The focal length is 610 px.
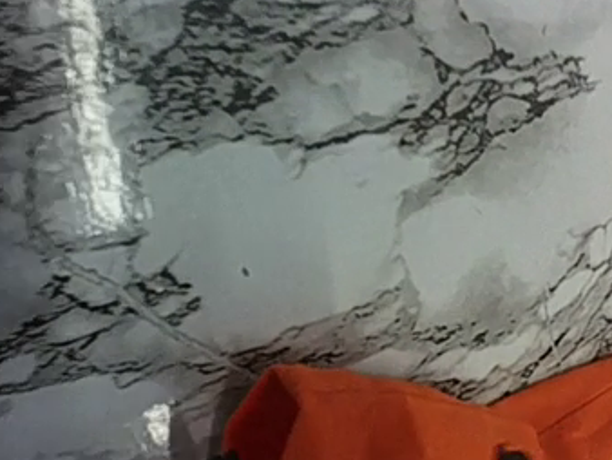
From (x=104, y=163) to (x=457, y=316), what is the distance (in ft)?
0.30

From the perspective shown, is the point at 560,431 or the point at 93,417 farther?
the point at 560,431

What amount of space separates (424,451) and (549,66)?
10.0 centimetres

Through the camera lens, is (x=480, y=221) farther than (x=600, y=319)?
No

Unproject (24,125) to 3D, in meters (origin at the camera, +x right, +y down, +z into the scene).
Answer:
(-0.047, -0.016, 0.094)

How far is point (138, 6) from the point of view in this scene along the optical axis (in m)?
0.10

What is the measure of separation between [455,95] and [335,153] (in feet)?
0.11

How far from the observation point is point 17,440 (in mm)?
104

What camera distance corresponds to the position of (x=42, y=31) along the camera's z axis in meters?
0.09

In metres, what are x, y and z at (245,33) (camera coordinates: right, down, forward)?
(-0.012, -0.036, 0.108)

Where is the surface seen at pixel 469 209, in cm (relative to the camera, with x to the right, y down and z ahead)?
(3.9, -0.5, 14.2)

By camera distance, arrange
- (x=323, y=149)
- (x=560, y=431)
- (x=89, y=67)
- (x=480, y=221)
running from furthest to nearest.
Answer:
(x=560, y=431), (x=480, y=221), (x=323, y=149), (x=89, y=67)

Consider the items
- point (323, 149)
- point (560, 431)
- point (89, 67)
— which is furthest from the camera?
point (560, 431)

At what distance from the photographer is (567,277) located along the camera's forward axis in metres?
0.17

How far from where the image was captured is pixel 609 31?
0.509ft

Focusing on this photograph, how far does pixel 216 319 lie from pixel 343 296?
0.03m

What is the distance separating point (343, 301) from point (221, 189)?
0.04m

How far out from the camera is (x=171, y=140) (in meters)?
0.11

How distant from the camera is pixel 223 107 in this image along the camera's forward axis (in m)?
0.11

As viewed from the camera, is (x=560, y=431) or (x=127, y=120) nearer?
(x=127, y=120)

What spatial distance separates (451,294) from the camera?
5.70 inches

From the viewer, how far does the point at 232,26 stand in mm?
107
